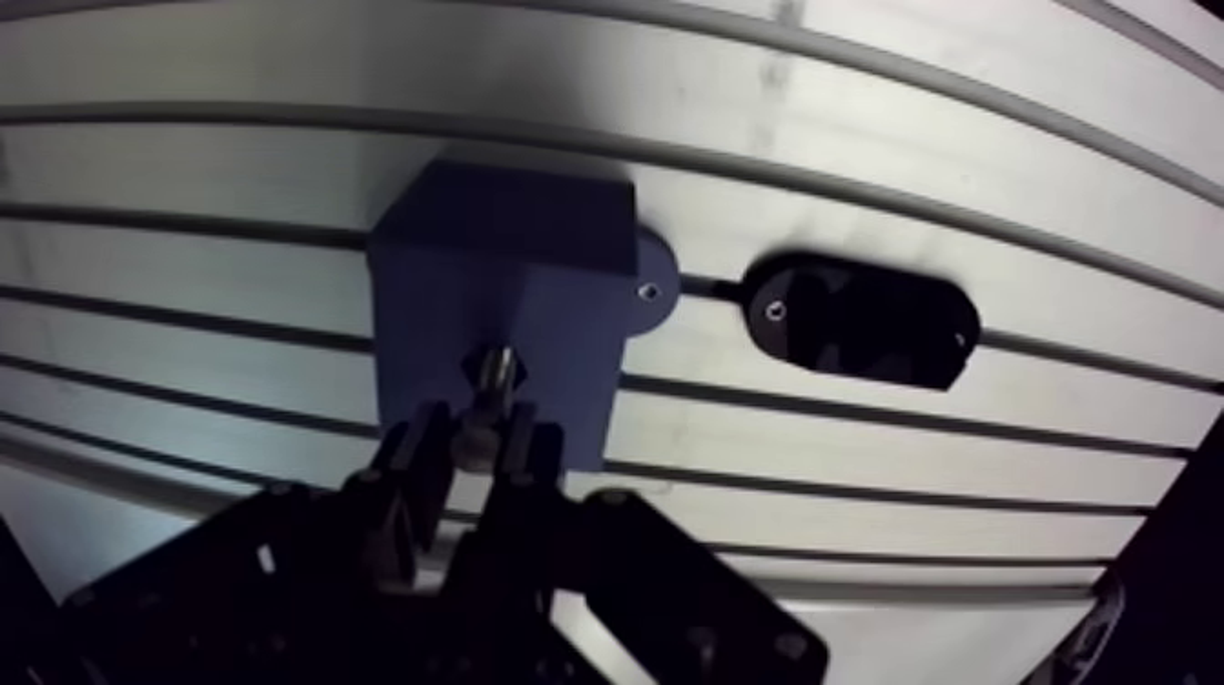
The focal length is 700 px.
How far away does the black oblong fixture at pixel <856, 319> sit from the point where this was shot?
Answer:
roughly 10.1 inches
Edge to edge, how wide is the black oblong fixture at pixel <856, 319>?
Answer:
roughly 1.7 inches
